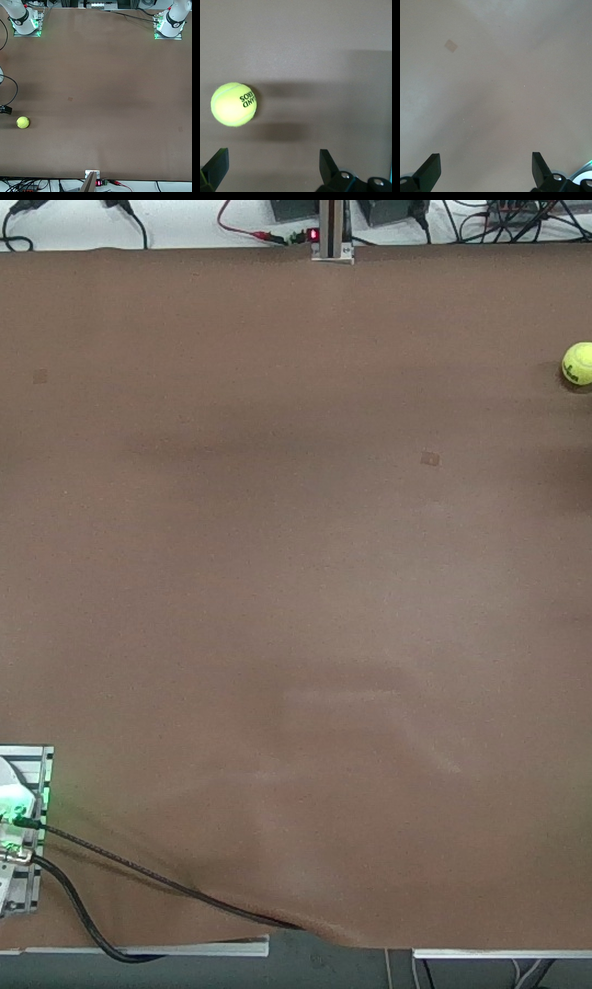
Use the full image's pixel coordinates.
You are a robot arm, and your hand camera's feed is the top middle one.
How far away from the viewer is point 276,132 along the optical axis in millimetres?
281

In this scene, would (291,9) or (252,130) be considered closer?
(291,9)

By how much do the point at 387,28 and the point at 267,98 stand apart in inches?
9.41

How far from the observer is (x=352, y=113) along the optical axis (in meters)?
0.287

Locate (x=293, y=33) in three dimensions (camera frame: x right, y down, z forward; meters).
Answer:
(-0.005, -0.106, 0.262)

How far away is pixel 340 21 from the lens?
0.870 ft

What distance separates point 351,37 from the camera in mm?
270

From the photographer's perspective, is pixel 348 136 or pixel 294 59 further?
pixel 348 136

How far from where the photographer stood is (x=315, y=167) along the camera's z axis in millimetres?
295

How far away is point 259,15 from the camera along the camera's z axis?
0.254 meters

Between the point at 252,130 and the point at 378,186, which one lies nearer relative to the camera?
the point at 378,186

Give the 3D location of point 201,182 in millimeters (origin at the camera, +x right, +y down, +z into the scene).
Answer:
(-61, 56, 94)

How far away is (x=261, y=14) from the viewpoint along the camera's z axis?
0.254 m

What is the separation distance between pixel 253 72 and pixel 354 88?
18.0 centimetres

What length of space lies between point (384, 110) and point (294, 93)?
16.7 centimetres

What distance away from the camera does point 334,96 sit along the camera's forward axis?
0.281 metres

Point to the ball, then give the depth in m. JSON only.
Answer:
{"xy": [233, 104], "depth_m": 0.196}

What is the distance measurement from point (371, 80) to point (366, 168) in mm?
169
